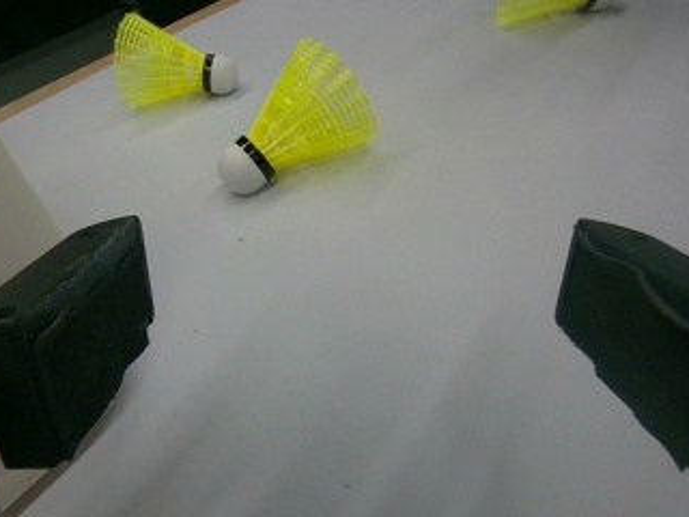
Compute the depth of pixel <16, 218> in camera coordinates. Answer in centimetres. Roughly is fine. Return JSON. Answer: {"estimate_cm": 13}
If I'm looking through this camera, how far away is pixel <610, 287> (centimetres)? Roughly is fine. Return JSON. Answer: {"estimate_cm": 8}
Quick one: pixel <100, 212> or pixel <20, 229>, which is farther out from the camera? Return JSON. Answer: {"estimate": "pixel <100, 212>"}
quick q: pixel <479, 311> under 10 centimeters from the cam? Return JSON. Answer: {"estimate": false}
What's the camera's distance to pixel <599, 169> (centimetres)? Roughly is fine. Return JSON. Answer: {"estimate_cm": 23}
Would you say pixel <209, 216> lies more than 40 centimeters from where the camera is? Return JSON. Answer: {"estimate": false}
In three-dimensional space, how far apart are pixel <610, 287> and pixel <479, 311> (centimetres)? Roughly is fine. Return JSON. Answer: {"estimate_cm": 10}
